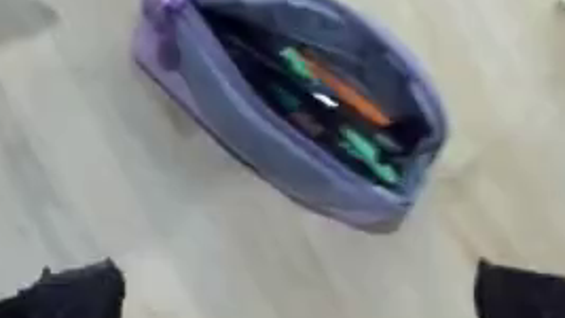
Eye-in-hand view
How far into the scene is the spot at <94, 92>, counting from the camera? around 542mm
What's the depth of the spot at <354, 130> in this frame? around 516mm
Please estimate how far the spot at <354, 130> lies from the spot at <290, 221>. around 77mm
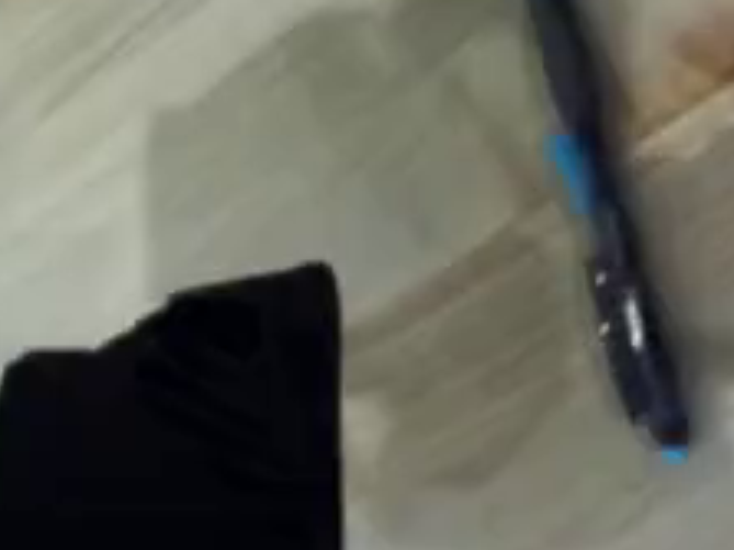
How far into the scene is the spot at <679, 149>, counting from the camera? around 309mm
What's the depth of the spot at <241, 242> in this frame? around 314mm
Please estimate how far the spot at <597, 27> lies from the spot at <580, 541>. around 141mm
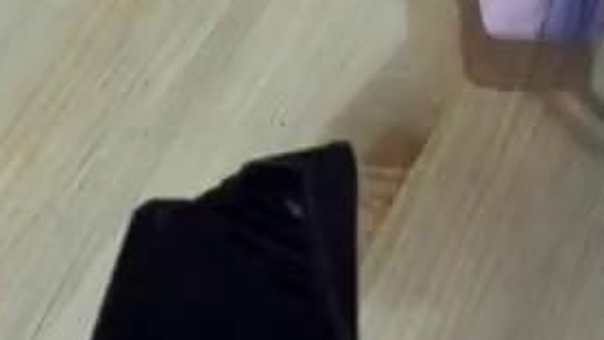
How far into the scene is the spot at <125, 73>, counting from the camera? around 344mm
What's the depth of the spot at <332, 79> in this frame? around 333mm
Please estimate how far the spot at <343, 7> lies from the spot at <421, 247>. around 112mm
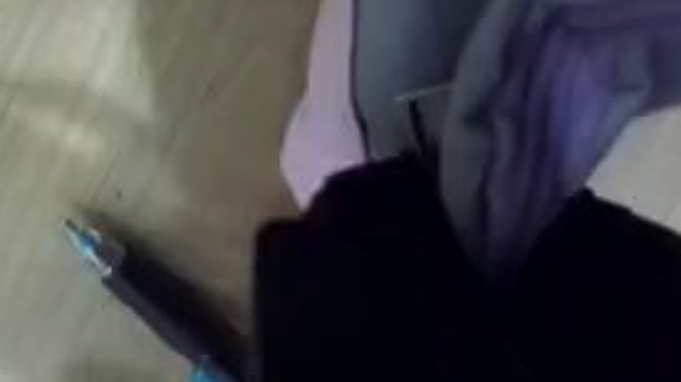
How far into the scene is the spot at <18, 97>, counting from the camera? around 224mm
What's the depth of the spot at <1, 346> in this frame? around 239mm
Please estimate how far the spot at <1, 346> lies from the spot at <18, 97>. around 68mm
